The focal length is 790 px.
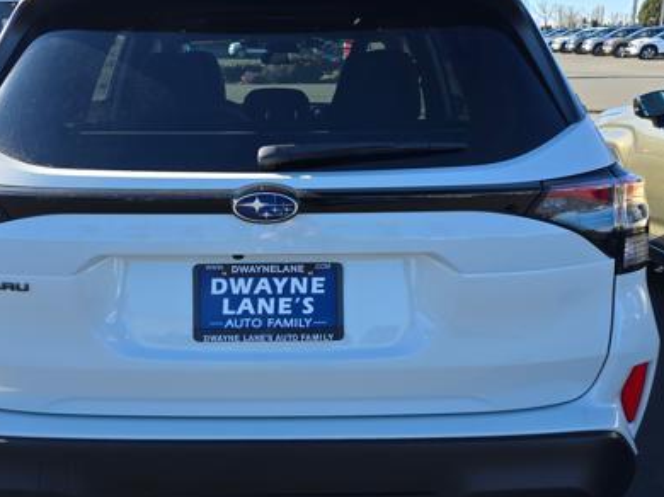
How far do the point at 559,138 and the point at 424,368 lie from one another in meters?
0.68

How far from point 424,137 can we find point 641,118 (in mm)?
3957

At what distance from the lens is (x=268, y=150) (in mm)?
1902

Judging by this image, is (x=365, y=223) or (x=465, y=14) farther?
(x=465, y=14)

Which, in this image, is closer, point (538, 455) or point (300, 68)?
point (538, 455)

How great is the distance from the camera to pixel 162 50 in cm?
216

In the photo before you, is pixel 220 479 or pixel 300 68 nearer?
pixel 220 479

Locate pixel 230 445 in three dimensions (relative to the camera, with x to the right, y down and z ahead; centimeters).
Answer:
(-25, 48, 192)

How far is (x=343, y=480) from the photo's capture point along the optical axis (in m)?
1.95

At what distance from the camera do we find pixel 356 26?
2.24 m

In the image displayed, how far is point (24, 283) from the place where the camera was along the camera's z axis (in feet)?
6.10

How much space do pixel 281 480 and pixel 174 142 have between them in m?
0.88

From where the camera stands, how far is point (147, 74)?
84.7 inches

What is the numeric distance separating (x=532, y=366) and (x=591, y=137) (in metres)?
0.62

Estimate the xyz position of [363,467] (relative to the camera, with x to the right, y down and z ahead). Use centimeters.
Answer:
(7, 53, 195)

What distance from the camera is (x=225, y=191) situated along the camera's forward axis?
1845mm

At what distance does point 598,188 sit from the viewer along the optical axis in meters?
2.00

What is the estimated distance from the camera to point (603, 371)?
206 centimetres

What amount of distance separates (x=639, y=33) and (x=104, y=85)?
5565 cm

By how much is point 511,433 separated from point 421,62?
1039mm

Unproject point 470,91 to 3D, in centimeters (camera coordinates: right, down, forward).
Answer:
(37, -43, 217)
